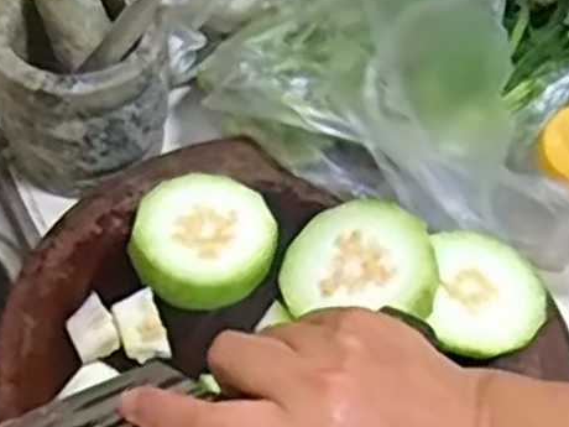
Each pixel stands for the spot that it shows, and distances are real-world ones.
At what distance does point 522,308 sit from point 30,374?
32.6 centimetres

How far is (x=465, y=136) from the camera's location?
67.7 cm

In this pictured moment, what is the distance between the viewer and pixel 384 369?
0.381 m

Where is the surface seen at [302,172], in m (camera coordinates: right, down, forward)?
(0.013, -0.031, 0.713)

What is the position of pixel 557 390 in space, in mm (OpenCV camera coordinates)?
(108, 70, 392)

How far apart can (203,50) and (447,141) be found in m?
0.227

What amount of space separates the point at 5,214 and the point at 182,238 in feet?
0.609

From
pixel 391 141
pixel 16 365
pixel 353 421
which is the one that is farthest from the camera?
pixel 391 141

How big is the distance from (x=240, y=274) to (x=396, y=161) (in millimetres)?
147

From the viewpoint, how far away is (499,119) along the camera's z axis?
671 mm

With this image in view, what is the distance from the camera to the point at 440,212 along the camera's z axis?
2.255ft

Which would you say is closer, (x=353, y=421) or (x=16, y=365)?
(x=353, y=421)

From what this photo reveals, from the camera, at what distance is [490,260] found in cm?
65.2

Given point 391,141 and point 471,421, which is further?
point 391,141

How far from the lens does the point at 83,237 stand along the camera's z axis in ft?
2.194

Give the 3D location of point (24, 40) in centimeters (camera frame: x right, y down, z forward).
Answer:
(-20.1, -13.4, 70.0)

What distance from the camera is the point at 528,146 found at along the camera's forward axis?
710 mm

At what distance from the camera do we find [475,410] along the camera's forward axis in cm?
38.8

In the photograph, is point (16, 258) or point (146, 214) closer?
point (146, 214)

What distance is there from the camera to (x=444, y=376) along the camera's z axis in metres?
0.393

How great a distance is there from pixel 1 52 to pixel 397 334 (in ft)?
1.293

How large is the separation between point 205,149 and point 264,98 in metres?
0.062

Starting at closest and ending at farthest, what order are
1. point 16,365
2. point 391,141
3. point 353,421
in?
point 353,421
point 16,365
point 391,141
